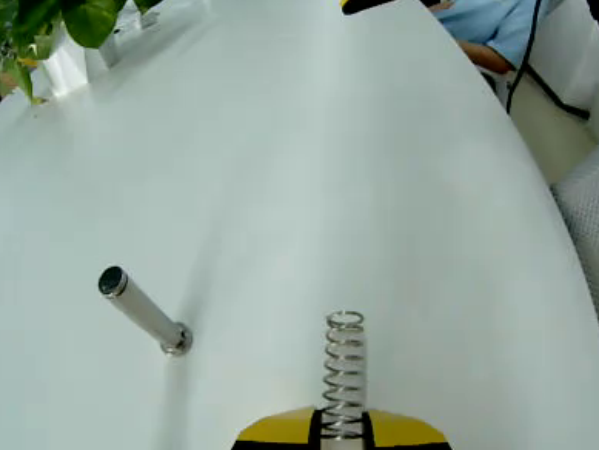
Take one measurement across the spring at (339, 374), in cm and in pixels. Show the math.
Real span ≈ 1.6 cm
Edges: (325, 374), (363, 376)
Apparent span = √((363 − 325)² + (376 − 374)²) = 38 px
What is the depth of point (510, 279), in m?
0.159
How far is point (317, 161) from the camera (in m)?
0.204
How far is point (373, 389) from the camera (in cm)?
13.1
